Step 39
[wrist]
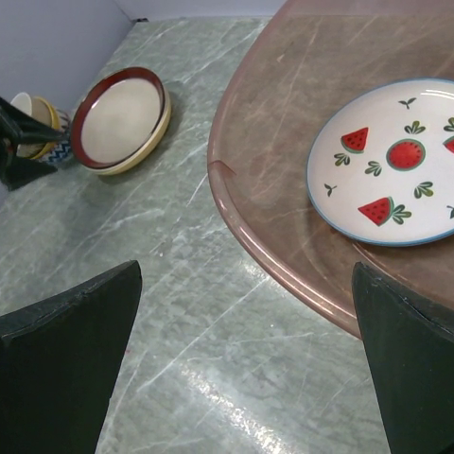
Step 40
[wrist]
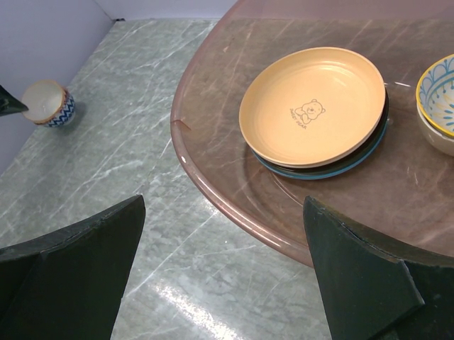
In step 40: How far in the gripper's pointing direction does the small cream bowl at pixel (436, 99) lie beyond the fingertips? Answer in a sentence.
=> Moving straight along its axis, the tool tip reaches the level of the small cream bowl at pixel (436, 99) after 20 centimeters.
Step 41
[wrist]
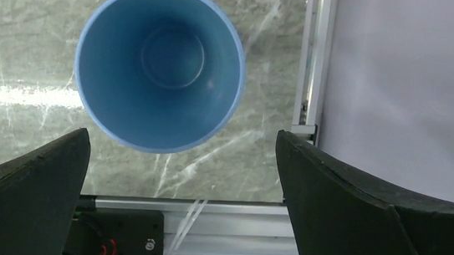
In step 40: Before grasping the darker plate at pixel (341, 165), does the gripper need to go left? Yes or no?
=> No
